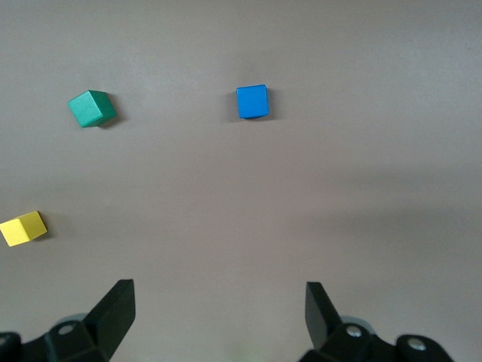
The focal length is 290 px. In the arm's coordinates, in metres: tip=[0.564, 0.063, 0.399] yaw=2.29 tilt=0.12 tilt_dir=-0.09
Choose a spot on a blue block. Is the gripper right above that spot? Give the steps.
Blue block: pixel (253, 96)
Going straight down, the gripper lands at: (253, 171)
Offset right in the picture ≈ 0.002 m
Offset up in the picture ≈ 0.134 m
Picture right, in the arm's axes = (cos(yaw), sin(yaw)) = (cos(2.29), sin(2.29)) = (-0.659, 0.752)
Picture up, in the arm's axes = (-sin(yaw), cos(yaw)) = (-0.752, -0.659)
Move = offset right × picture right + offset up × picture up = 0.002 × (-0.659, 0.752) + 0.134 × (-0.752, -0.659) = (-0.102, -0.087) m
New position = tip + move = (0.564, 0.063) + (-0.102, -0.087) = (0.462, -0.024) m
Length of the move = √((-0.102)² + (-0.087)²) = 0.134 m
Lined up (within 0.02 m)? 0.134 ≥ 0.02, so no
